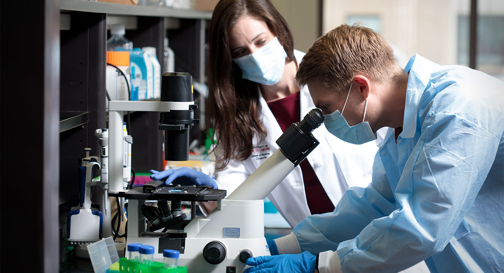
Longest visible extent of the black cylindrical lens housing at pixel (177, 117)? Answer: ~0.6 feet
Estimate how far from the lens the blue nitrile glove at pixel (184, 177) is. Answer: ~4.7 feet
